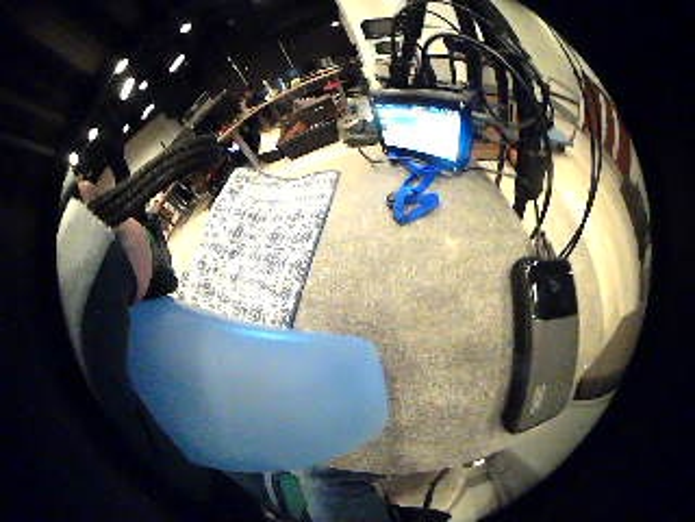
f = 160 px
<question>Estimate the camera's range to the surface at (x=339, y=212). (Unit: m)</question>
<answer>0.217 meters</answer>
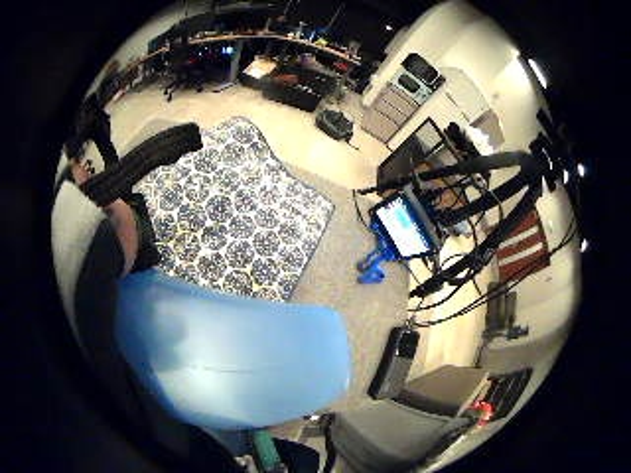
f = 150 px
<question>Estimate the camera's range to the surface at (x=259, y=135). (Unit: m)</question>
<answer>0.217 meters</answer>
